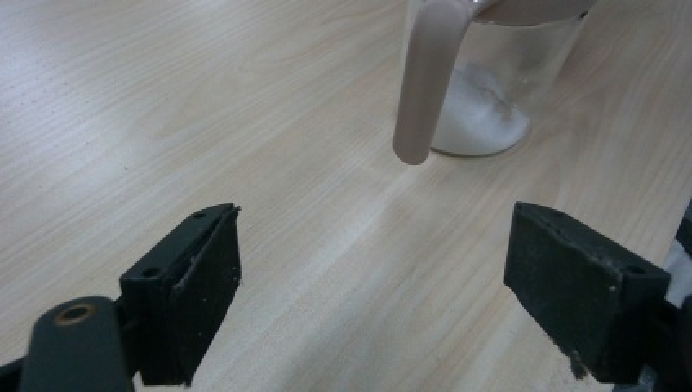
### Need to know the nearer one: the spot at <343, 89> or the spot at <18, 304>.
the spot at <18, 304>

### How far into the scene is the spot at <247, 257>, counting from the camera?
16 cm

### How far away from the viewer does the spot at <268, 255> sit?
16 cm

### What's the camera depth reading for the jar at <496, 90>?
17 cm

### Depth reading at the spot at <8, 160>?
20 cm

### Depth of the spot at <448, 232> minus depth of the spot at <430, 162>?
-3 cm

